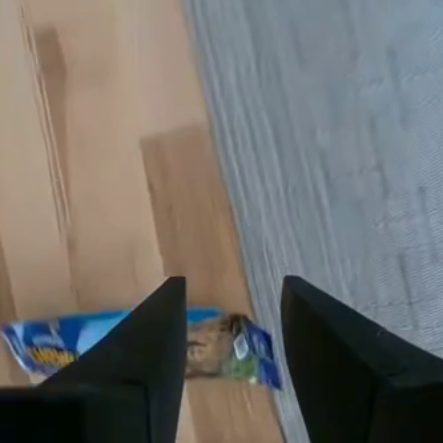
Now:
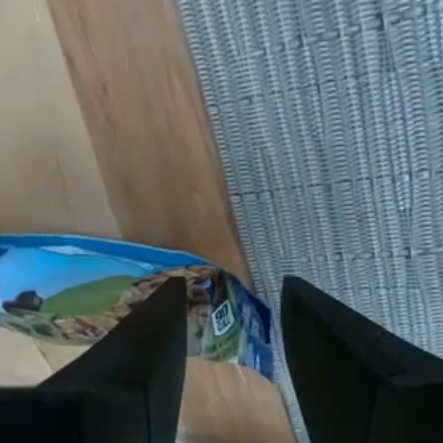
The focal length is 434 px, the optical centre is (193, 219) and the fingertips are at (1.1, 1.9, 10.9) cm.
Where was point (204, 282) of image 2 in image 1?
[227, 323]
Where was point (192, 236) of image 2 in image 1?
[219, 297]
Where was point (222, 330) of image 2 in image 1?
[242, 355]
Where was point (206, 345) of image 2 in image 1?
[233, 367]
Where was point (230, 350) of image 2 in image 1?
[249, 371]
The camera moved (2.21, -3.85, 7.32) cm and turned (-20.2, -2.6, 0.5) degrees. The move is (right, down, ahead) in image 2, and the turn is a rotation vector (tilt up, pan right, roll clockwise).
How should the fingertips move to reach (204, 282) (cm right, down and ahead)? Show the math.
Same point in image 1: (227, 323)
Lens distortion: small
Without the rotation = (227, 323) rotated by (20.2, 2.6, -0.5) degrees = (246, 168)
Shift in y = 168 - 282 = -114 px
Pixels from centre = 168 - 219 = -51 px
Depth = (focal length · move down - pixels from centre · move ahead) / shift = (434 · (-3.85) - (-51) · 7.32) / (-114) = (-1670.9 - (-373.32)) / (-114) = -1297.58 / (-114) = 11.4 cm
Right of the camera = (x - centre x) · depth / focal length = (204 - 193) · 11.4 / 434 = 0.3 cm
Down from the camera = (y - centre y) · depth / focal length = (282 - 219) · 11.4 / 434 = 1.7 cm
From the fingertips = (right, down, depth) - fingertips = (0.3, 1.7, 11.4) - (1.1, 1.9, 10.9) = (-0.8, -0.2, 0.5) cm
Between the fingers? maybe
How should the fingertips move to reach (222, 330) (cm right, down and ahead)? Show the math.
Same point in image 1: (242, 355)
Lens distortion: small
Without the rotation = (242, 355) rotated by (20.2, 2.6, -0.5) degrees = (260, 198)
Shift in y = 198 - 330 = -132 px
Pixels from centre = 198 - 219 = -21 px
Depth = (focal length · move down - pixels from centre · move ahead) / shift = (434 · (-3.85) - (-21) · 7.32) / (-132) = (-1670.9 - (-153.72)) / (-132) = -1517.18 / (-132) = 11.5 cm
Right of the camera = (x - centre x) · depth / focal length = (222 - 193) · 11.5 / 434 = 0.8 cm
Down from the camera = (y - centre y) · depth / focal length = (330 - 219) · 11.5 / 434 = 2.9 cm
From the fingertips = (right, down, depth) - fingertips = (0.8, 2.9, 11.5) - (1.1, 1.9, 10.9) = (-0.3, 1.0, 0.6) cm
Between the fingers? maybe
